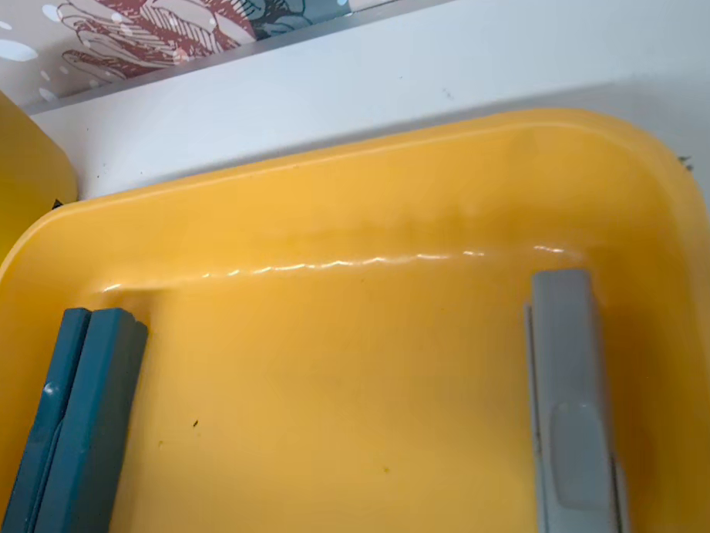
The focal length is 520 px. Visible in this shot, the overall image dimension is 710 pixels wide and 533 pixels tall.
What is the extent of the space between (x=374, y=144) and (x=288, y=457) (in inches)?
5.79

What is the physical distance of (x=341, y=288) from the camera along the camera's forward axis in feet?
0.96

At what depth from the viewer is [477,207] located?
0.854 feet

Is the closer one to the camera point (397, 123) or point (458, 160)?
point (458, 160)

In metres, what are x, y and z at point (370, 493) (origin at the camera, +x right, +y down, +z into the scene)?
(0.005, 0.097, 0.241)

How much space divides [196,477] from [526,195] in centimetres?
20.8

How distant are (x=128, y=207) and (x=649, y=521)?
273mm

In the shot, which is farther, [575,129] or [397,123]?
[397,123]

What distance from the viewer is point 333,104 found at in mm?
365

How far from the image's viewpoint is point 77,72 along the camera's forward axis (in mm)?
517

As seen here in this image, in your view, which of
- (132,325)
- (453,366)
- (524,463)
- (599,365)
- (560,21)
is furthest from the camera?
(560,21)

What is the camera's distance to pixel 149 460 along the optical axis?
27.9 centimetres

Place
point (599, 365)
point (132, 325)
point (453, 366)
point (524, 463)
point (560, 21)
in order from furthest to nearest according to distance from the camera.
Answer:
point (560, 21)
point (132, 325)
point (453, 366)
point (524, 463)
point (599, 365)

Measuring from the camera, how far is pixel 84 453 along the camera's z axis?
0.26 metres

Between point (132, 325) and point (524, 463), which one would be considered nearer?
point (524, 463)

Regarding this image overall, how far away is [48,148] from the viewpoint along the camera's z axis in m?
0.39

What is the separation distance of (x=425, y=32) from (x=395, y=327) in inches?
7.75

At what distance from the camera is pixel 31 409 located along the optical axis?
298 mm

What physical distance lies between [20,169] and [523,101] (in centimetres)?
33.9

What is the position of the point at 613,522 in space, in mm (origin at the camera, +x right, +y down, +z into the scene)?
(80, 78, 189)

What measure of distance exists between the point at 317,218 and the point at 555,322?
120mm

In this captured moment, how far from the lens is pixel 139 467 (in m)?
0.28

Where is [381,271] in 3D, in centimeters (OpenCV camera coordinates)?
(1.1, 0.3, 28.9)
